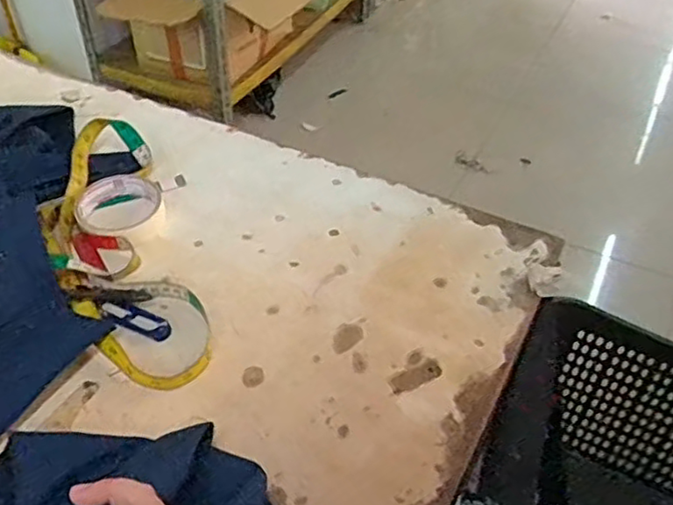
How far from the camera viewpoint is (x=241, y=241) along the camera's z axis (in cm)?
62.4

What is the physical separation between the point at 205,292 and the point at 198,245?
0.068 meters

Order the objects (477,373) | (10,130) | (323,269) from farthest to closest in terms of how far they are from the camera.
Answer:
1. (10,130)
2. (323,269)
3. (477,373)

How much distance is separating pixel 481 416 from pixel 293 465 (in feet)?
0.469

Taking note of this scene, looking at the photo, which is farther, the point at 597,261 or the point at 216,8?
the point at 597,261

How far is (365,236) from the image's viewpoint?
0.626m

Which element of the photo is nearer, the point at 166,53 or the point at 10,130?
the point at 10,130

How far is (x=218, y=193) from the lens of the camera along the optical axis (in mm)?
673

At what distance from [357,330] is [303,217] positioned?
14.8cm

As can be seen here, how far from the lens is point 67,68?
2.024 metres

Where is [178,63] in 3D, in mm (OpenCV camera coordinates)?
(-448, -535, 1842)

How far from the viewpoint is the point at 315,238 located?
626 mm

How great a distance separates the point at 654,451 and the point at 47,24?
193.3 centimetres

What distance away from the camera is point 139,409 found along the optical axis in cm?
48.6

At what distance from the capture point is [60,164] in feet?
2.151

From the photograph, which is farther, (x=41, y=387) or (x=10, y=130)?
(x=10, y=130)

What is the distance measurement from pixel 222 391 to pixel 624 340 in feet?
2.688

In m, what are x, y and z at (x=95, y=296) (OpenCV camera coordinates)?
(-0.209, 0.038, 0.558)

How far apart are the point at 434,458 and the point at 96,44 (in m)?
1.819

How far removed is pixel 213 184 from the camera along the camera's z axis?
2.240ft

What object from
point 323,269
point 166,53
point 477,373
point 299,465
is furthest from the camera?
point 166,53

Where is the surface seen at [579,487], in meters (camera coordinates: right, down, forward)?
(0.463, 0.448, 1.286)

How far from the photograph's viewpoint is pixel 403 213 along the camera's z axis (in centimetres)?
64.9
